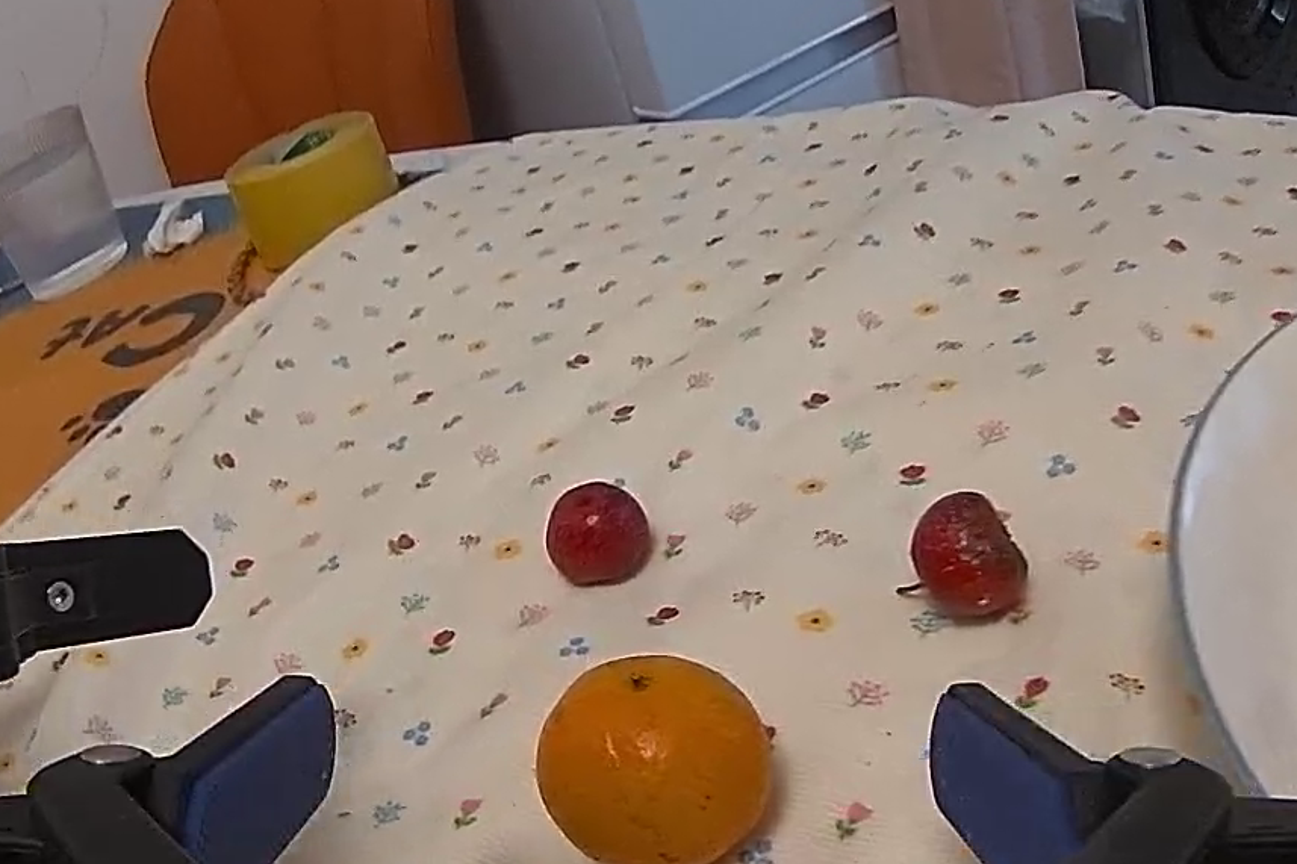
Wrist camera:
[request] After turning this image a quarter turn counterclockwise, is the darker small fruit located at <969, 563> below or above the tangerine located at <650, 754>?
[reply] above
[request] Which way does the tangerine located at <650, 754> slide in the picture if it's pulled away from the darker small fruit located at <969, 563>, left or right?
[reply] left
[request] Trimming the image from the bottom edge upward, which of the darker small fruit located at <969, 563> or the tangerine located at <650, 754> stays visible longer?
[reply] the darker small fruit
[request] Ranked by vertical place in the image, with rank 1 nearest the top edge, which of the tangerine located at <650, 754> or the darker small fruit located at <969, 563> has the higher-numbered rank?
[reply] the tangerine
